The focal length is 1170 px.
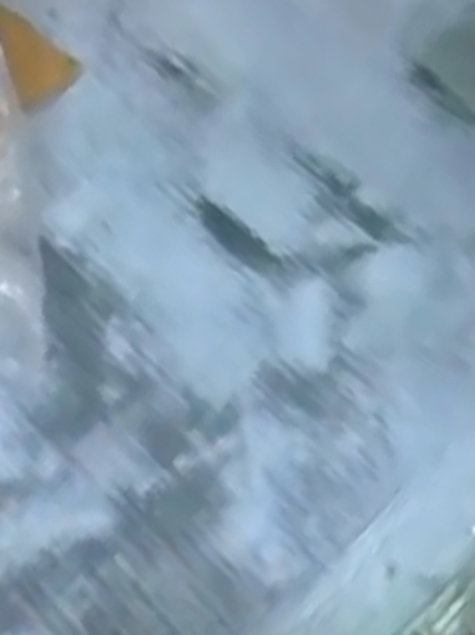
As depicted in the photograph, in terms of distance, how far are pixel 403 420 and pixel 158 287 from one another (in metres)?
0.122

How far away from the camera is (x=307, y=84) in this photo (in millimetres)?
597

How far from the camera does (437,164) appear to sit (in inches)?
22.40

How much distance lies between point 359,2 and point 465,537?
1.083ft

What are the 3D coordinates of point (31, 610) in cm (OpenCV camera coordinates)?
(-7.2, 10.3, 44.0)

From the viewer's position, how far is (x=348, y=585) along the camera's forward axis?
0.445 meters

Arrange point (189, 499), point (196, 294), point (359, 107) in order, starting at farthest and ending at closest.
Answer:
point (359, 107) → point (196, 294) → point (189, 499)

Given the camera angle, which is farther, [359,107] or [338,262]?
[359,107]

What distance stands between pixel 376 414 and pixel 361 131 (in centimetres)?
16.1

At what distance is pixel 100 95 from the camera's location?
0.593 metres

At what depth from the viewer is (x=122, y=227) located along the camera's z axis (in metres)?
0.544

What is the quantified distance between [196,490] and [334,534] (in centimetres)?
5.6

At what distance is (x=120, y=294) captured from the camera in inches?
20.50

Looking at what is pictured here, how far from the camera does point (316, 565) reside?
0.449 m

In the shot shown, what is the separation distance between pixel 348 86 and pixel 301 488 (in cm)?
23.2

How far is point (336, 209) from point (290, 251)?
34 mm

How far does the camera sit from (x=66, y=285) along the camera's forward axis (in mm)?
525

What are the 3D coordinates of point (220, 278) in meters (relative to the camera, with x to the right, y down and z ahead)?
(-0.007, -0.018, 0.528)

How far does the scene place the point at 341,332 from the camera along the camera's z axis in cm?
51.0

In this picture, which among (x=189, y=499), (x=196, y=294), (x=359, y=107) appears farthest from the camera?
(x=359, y=107)

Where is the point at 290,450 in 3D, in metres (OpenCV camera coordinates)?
(0.022, 0.053, 0.477)

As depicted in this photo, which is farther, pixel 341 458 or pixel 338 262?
pixel 338 262

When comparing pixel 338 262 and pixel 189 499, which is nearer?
pixel 189 499
